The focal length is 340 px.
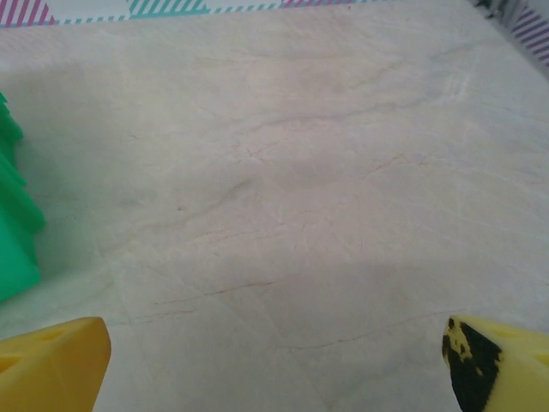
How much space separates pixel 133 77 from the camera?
0.288 metres

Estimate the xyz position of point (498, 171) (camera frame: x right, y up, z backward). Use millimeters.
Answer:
(144, 23, -211)

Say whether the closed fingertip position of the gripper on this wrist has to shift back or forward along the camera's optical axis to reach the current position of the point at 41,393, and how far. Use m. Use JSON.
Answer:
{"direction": "back", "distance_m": 0.025}

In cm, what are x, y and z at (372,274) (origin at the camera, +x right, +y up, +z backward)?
(5.2, -3.4, -17.2)

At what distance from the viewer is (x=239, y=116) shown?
0.252 metres

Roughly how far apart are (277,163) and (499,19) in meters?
0.351

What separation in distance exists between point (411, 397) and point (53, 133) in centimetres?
27.9

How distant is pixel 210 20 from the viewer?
350mm

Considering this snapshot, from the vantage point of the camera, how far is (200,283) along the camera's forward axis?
0.171 metres

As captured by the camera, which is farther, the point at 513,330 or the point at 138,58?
the point at 138,58

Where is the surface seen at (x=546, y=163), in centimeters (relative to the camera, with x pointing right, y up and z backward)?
(17.6, 2.8, -21.3)

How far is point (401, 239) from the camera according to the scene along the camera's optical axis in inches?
7.22

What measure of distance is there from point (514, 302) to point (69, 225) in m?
0.240

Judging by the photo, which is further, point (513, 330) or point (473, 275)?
point (473, 275)

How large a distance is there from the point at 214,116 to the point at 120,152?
71 mm

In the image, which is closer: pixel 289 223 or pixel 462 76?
pixel 289 223

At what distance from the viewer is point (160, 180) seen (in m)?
0.215

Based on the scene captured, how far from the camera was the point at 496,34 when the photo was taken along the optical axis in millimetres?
314

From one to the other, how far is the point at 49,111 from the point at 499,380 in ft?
1.037

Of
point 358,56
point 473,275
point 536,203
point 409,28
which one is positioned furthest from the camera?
point 409,28

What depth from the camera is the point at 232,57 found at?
11.96 inches

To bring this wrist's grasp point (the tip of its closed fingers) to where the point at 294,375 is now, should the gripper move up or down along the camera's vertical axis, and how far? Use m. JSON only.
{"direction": "down", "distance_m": 0.037}

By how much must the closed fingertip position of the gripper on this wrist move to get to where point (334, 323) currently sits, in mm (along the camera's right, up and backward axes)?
(29, -19, -64)

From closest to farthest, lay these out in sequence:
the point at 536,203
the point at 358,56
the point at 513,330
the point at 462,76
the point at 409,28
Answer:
the point at 513,330, the point at 536,203, the point at 462,76, the point at 358,56, the point at 409,28

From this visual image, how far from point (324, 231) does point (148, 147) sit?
136mm

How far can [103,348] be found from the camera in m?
0.091

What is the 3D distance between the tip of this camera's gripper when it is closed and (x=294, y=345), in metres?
0.066
